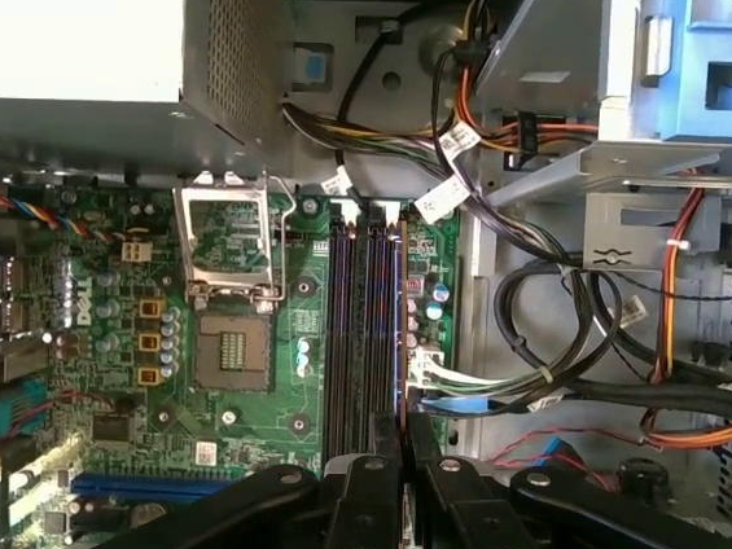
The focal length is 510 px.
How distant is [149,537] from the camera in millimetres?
84

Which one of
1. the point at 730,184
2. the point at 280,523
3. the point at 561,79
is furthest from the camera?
the point at 561,79

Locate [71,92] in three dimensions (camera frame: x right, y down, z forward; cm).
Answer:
(-7.7, -4.7, 13.2)

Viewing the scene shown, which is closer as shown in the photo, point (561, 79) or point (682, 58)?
point (682, 58)

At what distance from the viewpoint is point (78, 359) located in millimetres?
283

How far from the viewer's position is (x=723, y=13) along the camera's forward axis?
4.68 inches

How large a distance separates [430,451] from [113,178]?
0.242 meters

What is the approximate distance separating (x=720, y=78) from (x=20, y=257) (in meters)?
0.320

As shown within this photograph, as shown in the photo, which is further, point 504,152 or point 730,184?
point 504,152

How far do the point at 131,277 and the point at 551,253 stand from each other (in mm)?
218

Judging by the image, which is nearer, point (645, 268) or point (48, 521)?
point (645, 268)

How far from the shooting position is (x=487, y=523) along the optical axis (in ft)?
0.283

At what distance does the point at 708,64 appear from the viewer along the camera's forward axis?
0.380 feet

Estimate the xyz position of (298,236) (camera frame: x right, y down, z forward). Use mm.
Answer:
(-36, -20, 273)

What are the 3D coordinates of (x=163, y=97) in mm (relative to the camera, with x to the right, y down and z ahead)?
(-52, -46, 131)

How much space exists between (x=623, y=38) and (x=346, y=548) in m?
0.124

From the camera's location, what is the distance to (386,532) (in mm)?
84

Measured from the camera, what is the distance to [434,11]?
274 mm

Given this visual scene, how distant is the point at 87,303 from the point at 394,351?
17.1 cm

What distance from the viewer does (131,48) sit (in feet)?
0.426

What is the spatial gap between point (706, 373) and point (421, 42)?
22.3 cm

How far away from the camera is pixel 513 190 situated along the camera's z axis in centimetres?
20.9

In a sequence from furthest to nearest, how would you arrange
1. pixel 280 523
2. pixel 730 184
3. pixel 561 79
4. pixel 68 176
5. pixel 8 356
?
pixel 68 176 → pixel 8 356 → pixel 561 79 → pixel 730 184 → pixel 280 523
